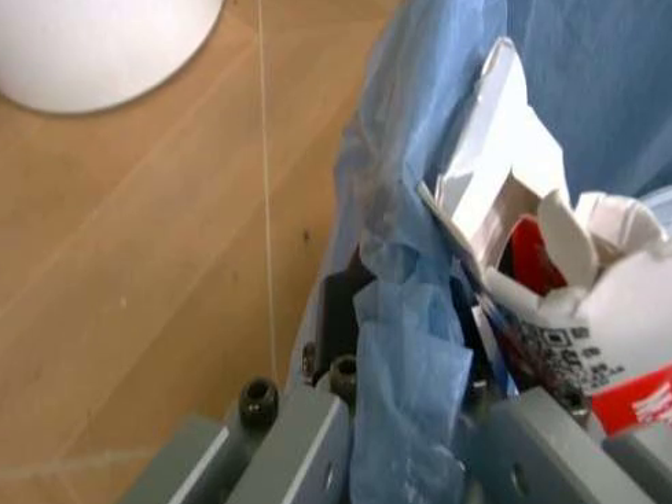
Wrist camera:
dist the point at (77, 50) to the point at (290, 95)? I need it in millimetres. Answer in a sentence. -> The distance is about 239 millimetres.
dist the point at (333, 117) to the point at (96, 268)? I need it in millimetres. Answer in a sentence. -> The distance is about 298 millimetres.
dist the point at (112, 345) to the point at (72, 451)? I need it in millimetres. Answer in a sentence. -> The distance is about 80 millimetres.
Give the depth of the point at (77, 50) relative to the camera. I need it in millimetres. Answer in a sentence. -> The point at (77, 50) sits about 496 millimetres away.
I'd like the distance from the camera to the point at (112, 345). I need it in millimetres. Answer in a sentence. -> I'd say 449 millimetres.
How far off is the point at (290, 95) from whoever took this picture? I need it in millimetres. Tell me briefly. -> 571 millimetres or so.
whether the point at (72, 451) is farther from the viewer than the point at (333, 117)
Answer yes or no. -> no
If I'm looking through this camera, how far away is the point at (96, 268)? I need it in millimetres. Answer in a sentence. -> I'd estimate 481 millimetres.
